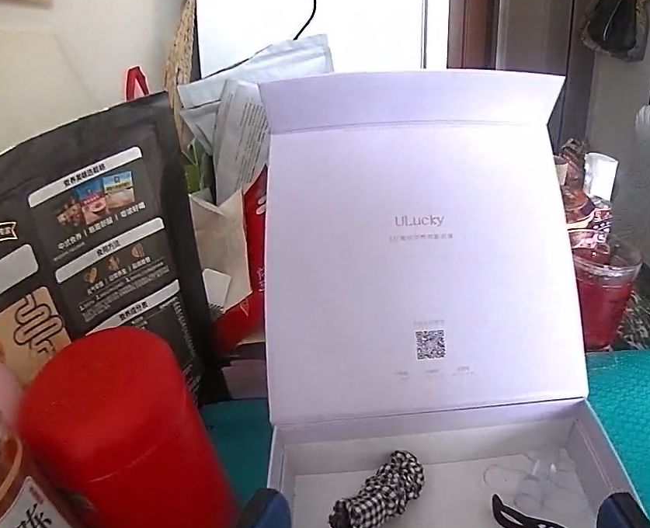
Taking 22 inches as the threshold, is the point at (483,450) beyond it from the camera?
a) No
b) Yes
Answer: a)
Estimate the distance from the camera to the point at (199,177).
a) 12.3 inches
b) 22.9 inches
Answer: b)
Compute the depth of the point at (434,237) in camera coordinates.
a) 25.0 inches
b) 13.1 inches
Answer: b)
